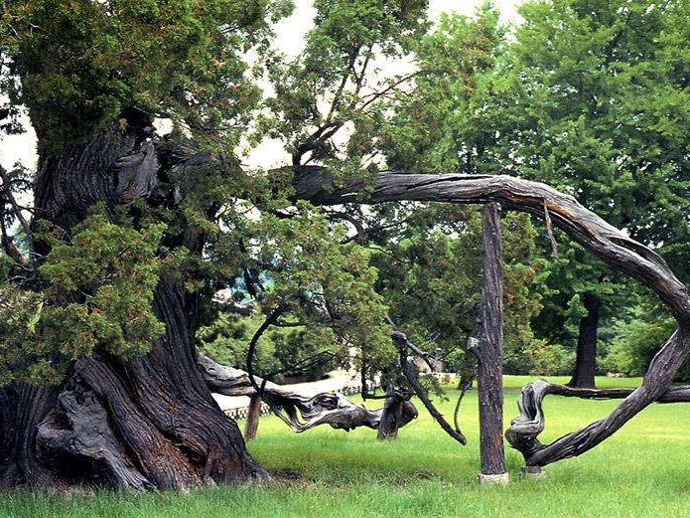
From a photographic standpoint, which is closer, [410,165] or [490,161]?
[410,165]

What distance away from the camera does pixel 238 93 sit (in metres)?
8.65

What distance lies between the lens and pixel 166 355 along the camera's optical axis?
990 cm

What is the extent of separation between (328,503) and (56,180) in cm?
475

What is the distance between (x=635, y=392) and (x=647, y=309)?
76.4 feet

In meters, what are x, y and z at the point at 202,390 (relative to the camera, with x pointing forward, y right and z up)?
(10.15, -1.69, -1.55)

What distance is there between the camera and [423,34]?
10.4 m

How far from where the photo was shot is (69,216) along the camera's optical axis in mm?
9625

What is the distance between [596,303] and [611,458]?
1534 centimetres

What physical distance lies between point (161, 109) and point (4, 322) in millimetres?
2751

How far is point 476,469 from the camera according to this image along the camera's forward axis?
1130cm

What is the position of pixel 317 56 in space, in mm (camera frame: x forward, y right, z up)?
(9574, -310, 2262)

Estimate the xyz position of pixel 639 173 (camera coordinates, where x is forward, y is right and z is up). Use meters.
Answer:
(25.43, 8.78, 2.54)

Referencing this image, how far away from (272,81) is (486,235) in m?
2.98

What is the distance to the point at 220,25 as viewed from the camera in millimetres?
8841

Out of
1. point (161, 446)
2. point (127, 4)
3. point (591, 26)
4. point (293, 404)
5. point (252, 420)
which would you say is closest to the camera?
point (127, 4)

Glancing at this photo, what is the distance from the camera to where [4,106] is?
932cm

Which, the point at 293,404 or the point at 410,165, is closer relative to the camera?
the point at 410,165

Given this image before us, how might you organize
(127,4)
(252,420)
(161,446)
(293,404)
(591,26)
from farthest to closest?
(591,26)
(252,420)
(293,404)
(161,446)
(127,4)

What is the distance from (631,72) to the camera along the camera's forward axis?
2582cm

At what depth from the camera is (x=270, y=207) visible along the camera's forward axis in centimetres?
917

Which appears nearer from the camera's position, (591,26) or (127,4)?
(127,4)

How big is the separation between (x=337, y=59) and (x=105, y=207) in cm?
300
